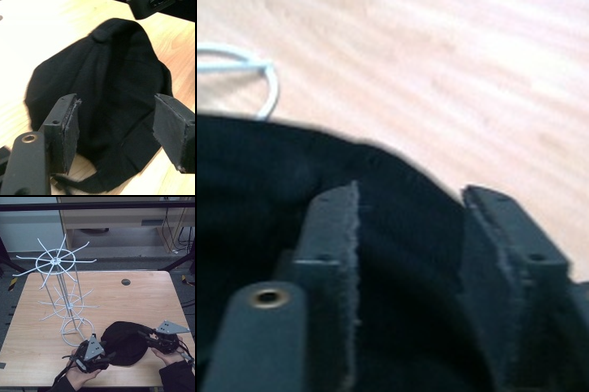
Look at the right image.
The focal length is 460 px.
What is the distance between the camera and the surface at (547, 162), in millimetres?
290 mm
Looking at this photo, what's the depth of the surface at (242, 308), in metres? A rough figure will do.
0.06 m
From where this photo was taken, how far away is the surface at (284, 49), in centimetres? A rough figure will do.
37 cm
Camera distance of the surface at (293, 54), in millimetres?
369 mm
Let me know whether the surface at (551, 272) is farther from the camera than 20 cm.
no
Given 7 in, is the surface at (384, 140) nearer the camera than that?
no
